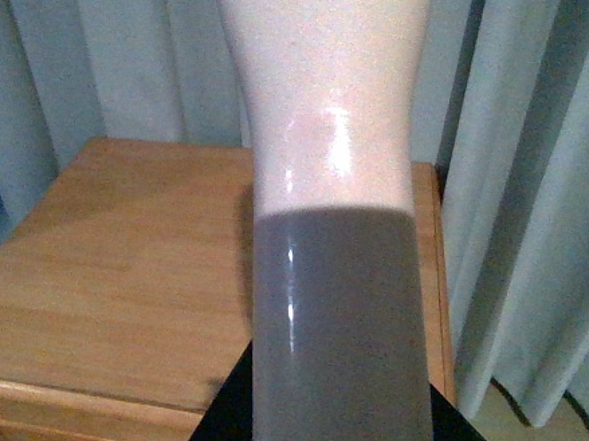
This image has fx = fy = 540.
From the camera's point of view, is the spot at (243, 267) or the spot at (451, 244) farther away? Comparing how far the spot at (451, 244) and the spot at (243, 267) are from the camera, the farther is the spot at (451, 244).
Estimate the distance between the camera and the spot at (348, 375). The spot at (348, 375) lies at roughly 6.4 cm from the camera.
How far is the spot at (54, 132) located from the spot at (243, 267)? The distance from the spot at (54, 132) to the spot at (243, 267) is 42.0 cm.
Please report the distance between the lens and the spot at (113, 370). The camera sees the spot at (113, 370) at a depth of 45.4 cm.
How far does the camera sit from the spot at (54, 132)? By my estimate, the spot at (54, 132) is 77.6 cm from the camera.
